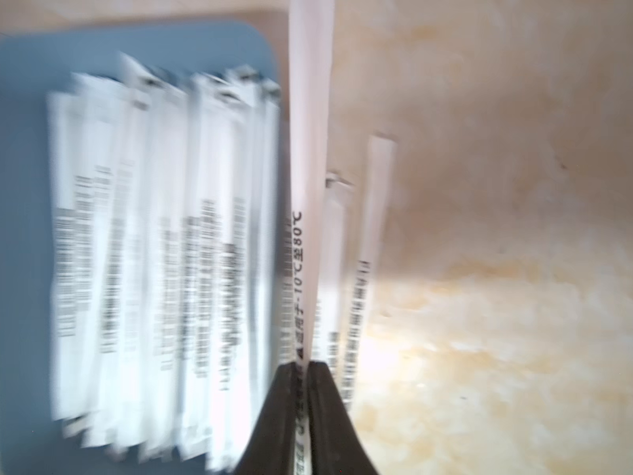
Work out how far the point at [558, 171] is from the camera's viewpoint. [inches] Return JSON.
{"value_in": 6.1}
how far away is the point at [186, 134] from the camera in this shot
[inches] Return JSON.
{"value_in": 6.4}
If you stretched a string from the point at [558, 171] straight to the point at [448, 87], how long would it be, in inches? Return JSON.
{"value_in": 2.9}
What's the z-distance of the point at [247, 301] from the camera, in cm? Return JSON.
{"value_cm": 16.5}
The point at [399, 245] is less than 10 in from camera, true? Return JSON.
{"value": true}
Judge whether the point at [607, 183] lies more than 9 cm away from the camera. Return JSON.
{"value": true}
